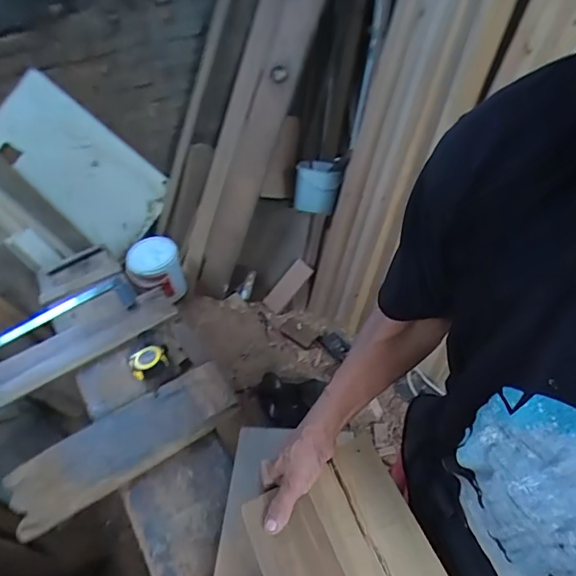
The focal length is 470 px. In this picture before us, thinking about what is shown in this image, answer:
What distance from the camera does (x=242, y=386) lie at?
166.8 cm

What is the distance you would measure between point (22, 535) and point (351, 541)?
1.685 feet

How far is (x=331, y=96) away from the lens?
2280mm

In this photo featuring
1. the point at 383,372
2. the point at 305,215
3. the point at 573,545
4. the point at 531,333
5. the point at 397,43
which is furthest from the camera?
the point at 305,215

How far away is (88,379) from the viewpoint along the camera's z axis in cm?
93.3

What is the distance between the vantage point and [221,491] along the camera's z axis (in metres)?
0.75

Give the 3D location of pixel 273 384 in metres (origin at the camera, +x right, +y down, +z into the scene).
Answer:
(-0.047, 0.304, 1.476)

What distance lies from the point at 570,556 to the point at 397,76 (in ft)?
4.75

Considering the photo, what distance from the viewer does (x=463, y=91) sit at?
1.39 meters

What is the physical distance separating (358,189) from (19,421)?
48.00 inches

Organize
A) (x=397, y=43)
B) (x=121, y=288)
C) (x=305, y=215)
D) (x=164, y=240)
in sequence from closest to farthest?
(x=121, y=288) → (x=397, y=43) → (x=164, y=240) → (x=305, y=215)

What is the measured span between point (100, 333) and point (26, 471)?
0.32m

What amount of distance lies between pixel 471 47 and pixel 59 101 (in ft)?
3.95

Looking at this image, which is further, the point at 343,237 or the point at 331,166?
the point at 331,166

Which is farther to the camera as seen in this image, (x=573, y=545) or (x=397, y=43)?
(x=397, y=43)

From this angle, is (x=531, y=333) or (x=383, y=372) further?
(x=383, y=372)

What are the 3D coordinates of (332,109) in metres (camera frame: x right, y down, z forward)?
(0.220, -0.882, 2.296)

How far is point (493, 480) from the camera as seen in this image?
35.3 centimetres

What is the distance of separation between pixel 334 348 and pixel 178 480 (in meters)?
1.03

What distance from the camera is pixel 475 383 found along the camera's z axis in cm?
32.0

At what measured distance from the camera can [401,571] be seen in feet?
1.73

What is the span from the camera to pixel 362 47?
7.530ft

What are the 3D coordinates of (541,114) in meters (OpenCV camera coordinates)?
(0.132, -0.091, 0.244)
